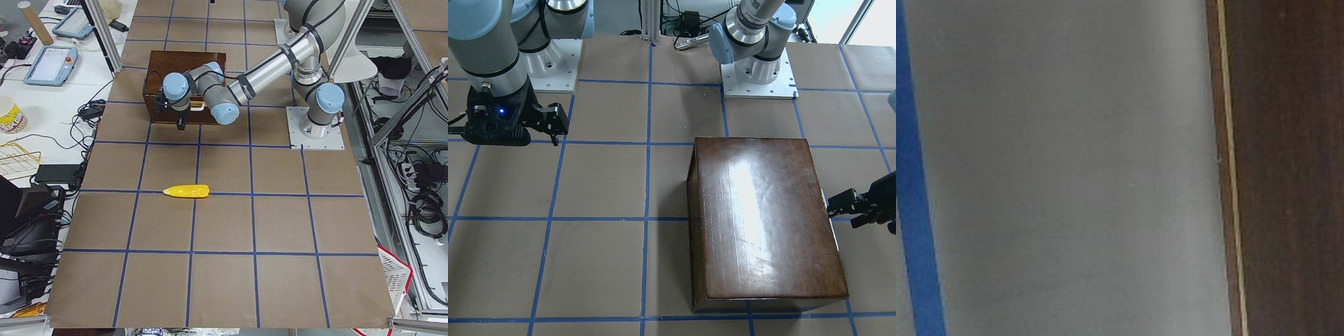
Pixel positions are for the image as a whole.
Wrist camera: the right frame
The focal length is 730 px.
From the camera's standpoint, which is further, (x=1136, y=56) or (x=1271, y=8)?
(x=1136, y=56)

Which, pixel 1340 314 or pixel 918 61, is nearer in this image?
pixel 1340 314

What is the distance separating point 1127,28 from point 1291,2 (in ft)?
0.244

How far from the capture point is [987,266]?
0.270 m

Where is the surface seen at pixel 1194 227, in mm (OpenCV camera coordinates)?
(30, 24, 291)

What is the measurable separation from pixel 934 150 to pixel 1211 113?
0.350 feet

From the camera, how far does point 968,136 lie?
26.2 cm

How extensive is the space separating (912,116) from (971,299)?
0.227 feet

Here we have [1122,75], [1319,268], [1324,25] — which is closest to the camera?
[1324,25]

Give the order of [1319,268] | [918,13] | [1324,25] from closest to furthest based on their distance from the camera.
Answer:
[1324,25] → [1319,268] → [918,13]

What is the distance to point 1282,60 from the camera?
230 mm

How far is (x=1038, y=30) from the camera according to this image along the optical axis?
0.265 m

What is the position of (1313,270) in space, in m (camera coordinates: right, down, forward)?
(0.062, 0.033, 0.231)

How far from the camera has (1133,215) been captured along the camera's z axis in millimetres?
283

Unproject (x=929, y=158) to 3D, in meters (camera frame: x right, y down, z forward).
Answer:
(-0.066, -0.003, 0.259)

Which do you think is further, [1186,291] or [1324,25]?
[1186,291]

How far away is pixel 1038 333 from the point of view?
0.277m

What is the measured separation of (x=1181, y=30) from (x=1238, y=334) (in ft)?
0.409

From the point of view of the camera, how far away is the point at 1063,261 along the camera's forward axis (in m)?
0.277

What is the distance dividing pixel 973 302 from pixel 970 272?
11mm

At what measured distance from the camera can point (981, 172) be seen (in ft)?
0.869

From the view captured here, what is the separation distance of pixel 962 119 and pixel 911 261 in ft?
0.174

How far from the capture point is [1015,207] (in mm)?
270
